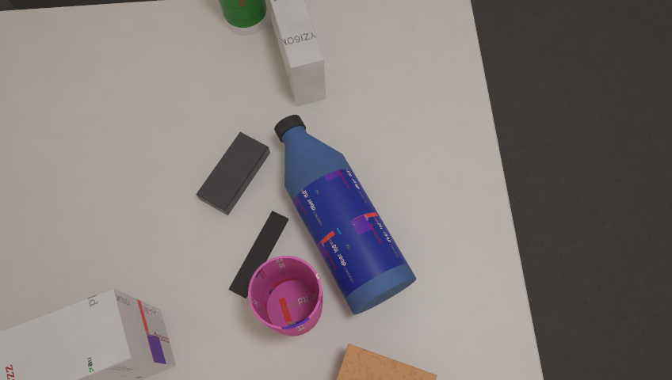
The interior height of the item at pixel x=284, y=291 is 8.3 centimetres.
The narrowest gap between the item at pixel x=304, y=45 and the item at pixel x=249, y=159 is 6.2 centimetres.
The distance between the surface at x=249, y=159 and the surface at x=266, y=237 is 8.5 centimetres.
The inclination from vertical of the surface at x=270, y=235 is 90°.
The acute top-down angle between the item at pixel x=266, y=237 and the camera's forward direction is 28°.
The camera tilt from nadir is 20°.
